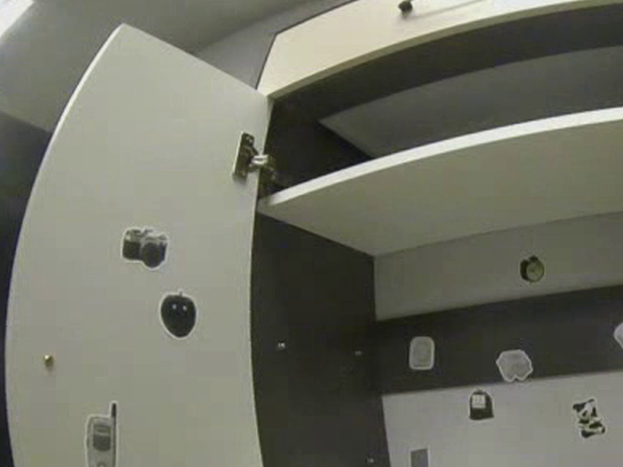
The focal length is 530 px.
<question>Depth reading at the spot at pixel (606, 86)? (Unit: inches) Format: JSON</question>
<answer>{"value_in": 23.9}</answer>
<question>Tell me how far into the scene the spot at pixel (192, 123) sits, measured from the camera. (Unit: inches) Format: JSON</question>
<answer>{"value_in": 22.2}</answer>
<question>What's the z-distance of the spot at pixel (271, 45) from the camera? (Unit: inches) Format: JSON</question>
<answer>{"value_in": 30.0}</answer>
